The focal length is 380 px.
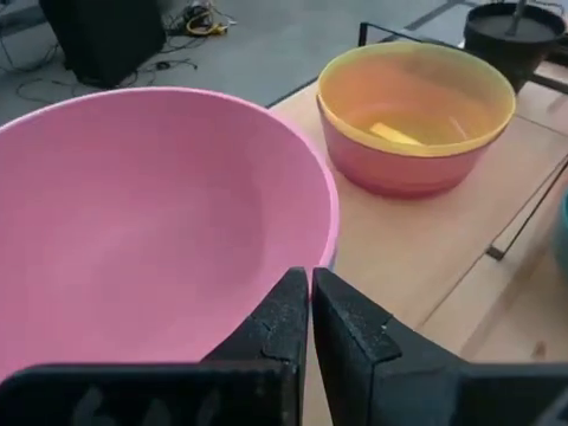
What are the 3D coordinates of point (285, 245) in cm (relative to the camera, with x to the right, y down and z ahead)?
(0.1, 1.4, 16.7)

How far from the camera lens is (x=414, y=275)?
0.220m

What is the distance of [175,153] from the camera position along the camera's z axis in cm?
18.9

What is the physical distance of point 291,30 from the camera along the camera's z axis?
2.667 metres

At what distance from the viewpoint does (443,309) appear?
361mm

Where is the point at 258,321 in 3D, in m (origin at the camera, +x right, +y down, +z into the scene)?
(-0.005, 0.020, 0.072)

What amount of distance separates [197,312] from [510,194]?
8.20 inches

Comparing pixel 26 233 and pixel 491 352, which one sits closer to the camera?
pixel 26 233

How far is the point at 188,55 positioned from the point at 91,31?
0.657 metres

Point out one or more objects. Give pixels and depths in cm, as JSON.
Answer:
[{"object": "pink bowl", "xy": [105, 225], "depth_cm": 18.7}]

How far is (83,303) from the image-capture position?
0.170m

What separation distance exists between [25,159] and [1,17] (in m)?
2.912

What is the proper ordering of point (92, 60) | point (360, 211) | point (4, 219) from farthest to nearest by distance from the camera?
point (92, 60)
point (360, 211)
point (4, 219)

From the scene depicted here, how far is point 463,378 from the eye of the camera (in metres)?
0.036

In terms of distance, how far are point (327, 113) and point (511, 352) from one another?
269 millimetres

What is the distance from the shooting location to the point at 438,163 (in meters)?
0.215

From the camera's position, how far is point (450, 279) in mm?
217

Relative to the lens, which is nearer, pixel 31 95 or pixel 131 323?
pixel 131 323
